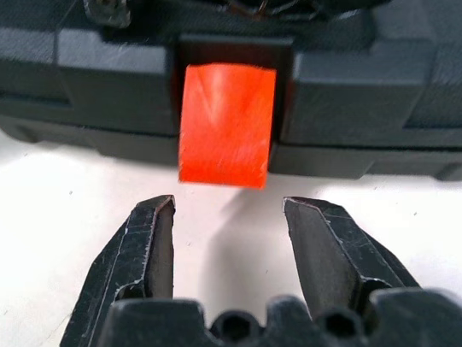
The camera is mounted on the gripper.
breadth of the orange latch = 1.1 in
